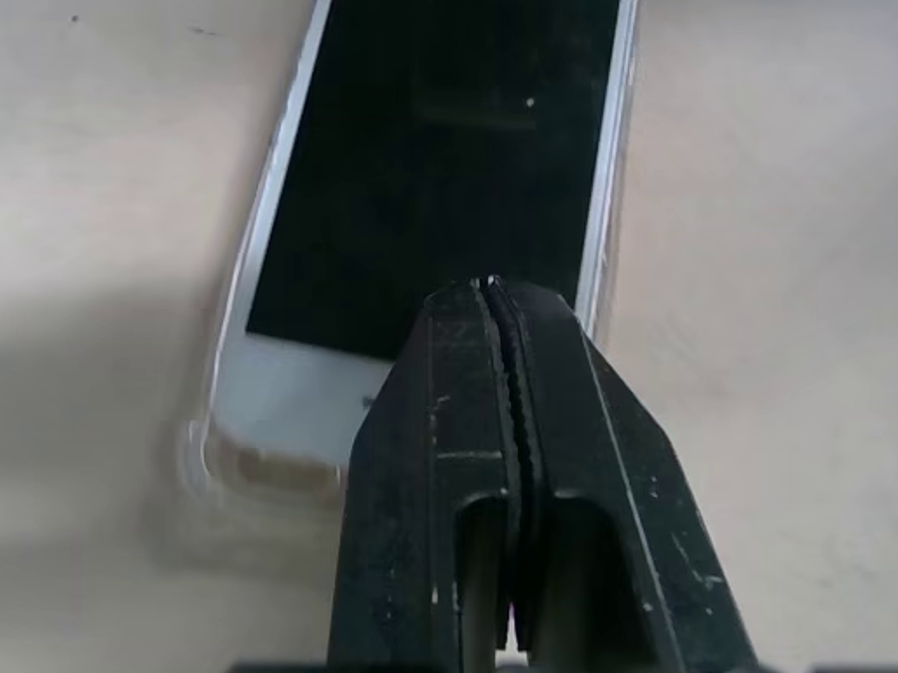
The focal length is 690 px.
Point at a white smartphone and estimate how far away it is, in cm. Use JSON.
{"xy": [445, 150], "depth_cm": 11.3}
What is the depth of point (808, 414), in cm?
10.3
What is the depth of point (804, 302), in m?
0.108
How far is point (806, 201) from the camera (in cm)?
11.4
